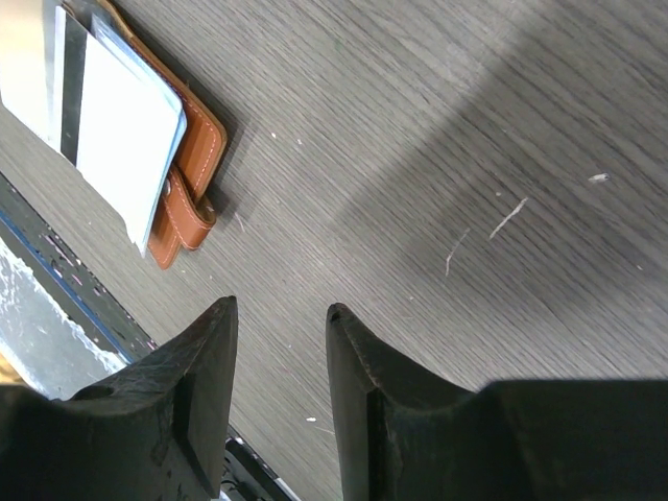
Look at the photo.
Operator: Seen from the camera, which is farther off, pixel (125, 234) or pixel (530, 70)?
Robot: Looks like pixel (125, 234).
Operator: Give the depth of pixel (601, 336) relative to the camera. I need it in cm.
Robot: About 14 cm.
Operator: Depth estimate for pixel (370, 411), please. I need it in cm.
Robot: Estimated at 7 cm.
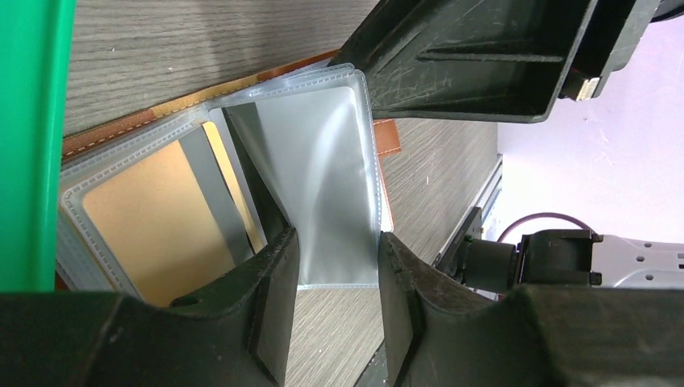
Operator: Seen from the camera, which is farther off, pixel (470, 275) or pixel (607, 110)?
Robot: Looks like pixel (607, 110).
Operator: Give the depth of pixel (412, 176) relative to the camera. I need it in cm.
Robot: About 31 cm.
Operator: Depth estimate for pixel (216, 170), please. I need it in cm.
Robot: Estimated at 12 cm.
